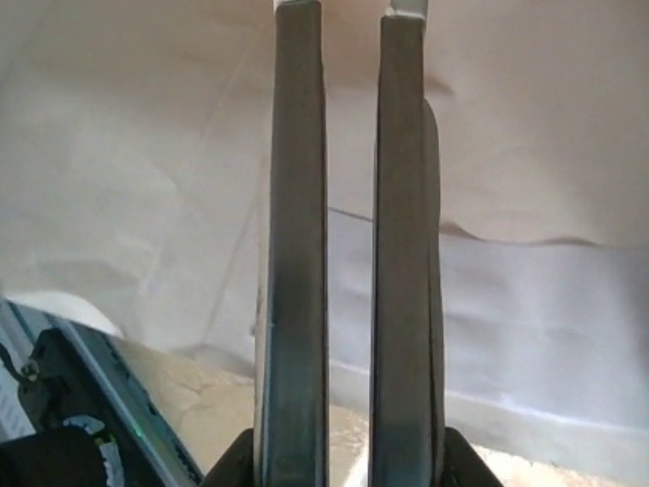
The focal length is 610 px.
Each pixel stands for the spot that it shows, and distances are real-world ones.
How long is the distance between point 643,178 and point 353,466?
0.171 metres

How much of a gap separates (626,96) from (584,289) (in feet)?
0.217

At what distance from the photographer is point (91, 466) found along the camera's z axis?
353 mm

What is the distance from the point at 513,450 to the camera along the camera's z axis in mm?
225

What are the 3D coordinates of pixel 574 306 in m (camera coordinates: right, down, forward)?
(0.087, 0.022, 0.209)

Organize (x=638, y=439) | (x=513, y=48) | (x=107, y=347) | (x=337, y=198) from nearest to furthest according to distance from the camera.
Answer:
1. (x=638, y=439)
2. (x=513, y=48)
3. (x=337, y=198)
4. (x=107, y=347)

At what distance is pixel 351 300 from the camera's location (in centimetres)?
26.7

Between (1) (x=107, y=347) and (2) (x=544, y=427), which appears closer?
(2) (x=544, y=427)

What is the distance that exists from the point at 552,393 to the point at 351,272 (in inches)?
3.83

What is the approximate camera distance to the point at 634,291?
0.649 ft

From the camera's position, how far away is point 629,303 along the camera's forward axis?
198 millimetres

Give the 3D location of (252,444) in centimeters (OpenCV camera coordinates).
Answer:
(-0.9, 2.6, 7.7)

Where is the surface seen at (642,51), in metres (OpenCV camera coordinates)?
(0.104, -0.063, 0.195)

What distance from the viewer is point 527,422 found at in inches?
8.62

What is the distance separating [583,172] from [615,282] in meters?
0.039

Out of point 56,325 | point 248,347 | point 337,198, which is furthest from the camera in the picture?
point 56,325

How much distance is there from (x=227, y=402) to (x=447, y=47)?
0.684 feet

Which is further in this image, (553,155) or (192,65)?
(192,65)

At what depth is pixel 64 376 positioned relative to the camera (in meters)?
0.403

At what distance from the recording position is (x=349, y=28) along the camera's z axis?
25.8cm

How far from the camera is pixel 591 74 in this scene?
20.5 cm

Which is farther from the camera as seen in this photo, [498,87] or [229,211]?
[229,211]
